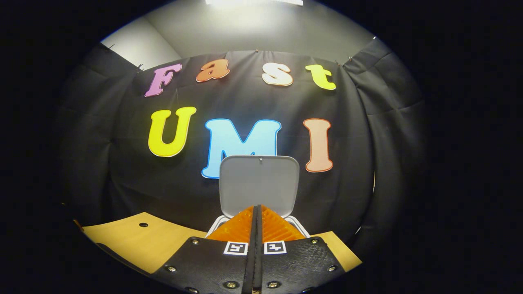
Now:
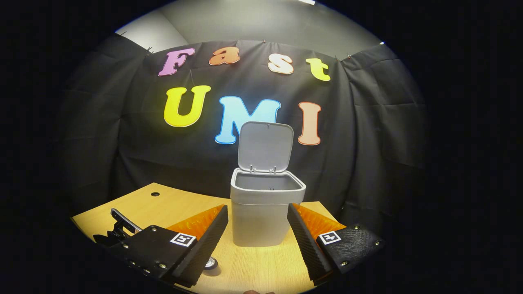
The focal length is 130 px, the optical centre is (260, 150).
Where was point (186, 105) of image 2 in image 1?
[170, 131]
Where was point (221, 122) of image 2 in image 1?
[208, 152]
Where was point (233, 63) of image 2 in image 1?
[222, 78]
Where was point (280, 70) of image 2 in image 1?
[277, 81]
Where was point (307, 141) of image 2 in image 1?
[317, 167]
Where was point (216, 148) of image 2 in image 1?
[204, 182]
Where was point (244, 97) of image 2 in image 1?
[235, 119]
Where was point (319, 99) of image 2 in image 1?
[327, 113]
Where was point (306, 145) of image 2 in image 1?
[316, 173]
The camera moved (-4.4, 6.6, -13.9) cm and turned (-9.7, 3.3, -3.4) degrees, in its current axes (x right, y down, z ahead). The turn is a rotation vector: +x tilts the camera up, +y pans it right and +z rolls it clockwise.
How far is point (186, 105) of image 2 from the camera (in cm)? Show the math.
Match in image 1: (170, 131)
Lens distortion: too large to triangulate
Estimated depth ≈ 62.4 cm
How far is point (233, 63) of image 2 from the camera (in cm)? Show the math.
Match in image 1: (222, 78)
Lens distortion: too large to triangulate
Estimated depth ≈ 64.3 cm
